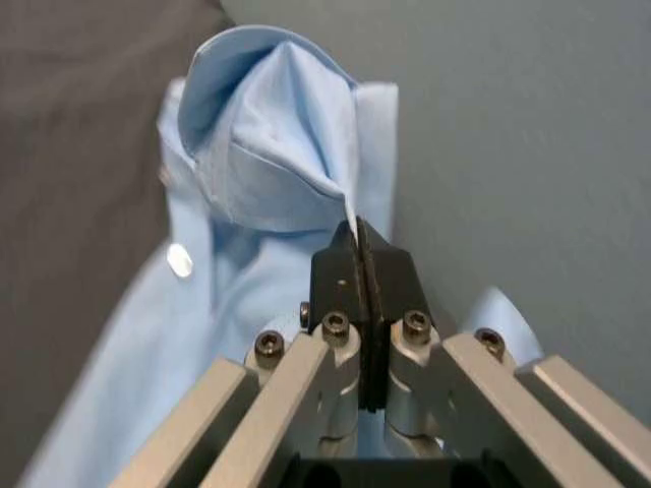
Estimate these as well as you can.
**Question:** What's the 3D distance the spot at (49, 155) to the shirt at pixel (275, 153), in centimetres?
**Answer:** around 18 centimetres

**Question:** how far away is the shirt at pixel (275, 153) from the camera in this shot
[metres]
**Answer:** around 0.16 metres

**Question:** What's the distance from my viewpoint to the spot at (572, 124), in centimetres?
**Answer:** around 26 centimetres

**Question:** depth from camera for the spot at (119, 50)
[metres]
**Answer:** around 0.31 metres

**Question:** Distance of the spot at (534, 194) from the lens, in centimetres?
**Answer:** around 29 centimetres

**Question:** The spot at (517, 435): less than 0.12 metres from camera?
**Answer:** yes

